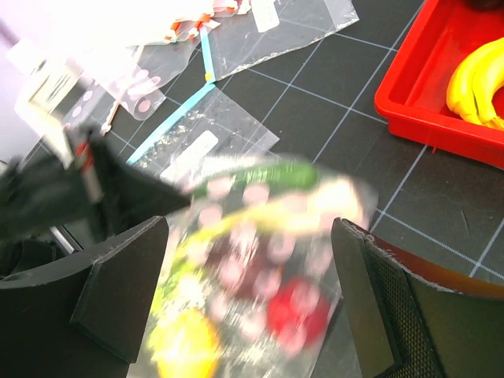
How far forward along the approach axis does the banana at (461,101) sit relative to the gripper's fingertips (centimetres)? 19.7
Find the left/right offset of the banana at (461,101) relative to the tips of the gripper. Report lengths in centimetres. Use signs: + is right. 22.2
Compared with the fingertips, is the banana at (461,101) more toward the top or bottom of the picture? top
